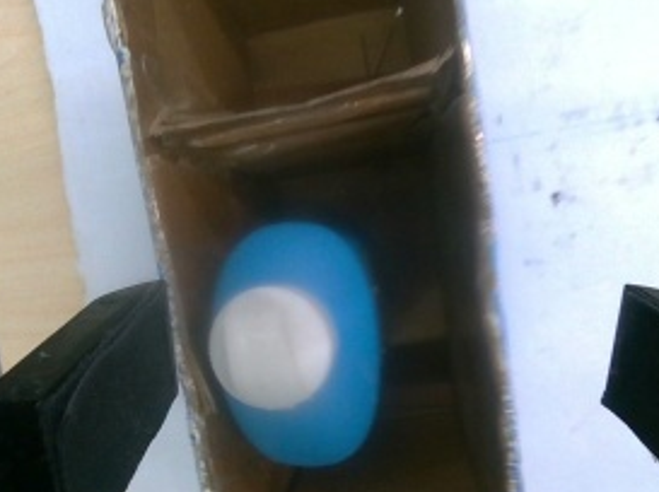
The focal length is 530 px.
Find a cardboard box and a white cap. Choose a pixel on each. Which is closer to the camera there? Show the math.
Cardboard box: at (276, 153), depth ≈ 22.9 cm
White cap: at (271, 331), depth ≈ 13.1 cm
Compare the depths: 13.1 < 22.9
Closer: white cap
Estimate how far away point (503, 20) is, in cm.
31.1
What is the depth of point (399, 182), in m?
0.318
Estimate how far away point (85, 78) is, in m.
0.343
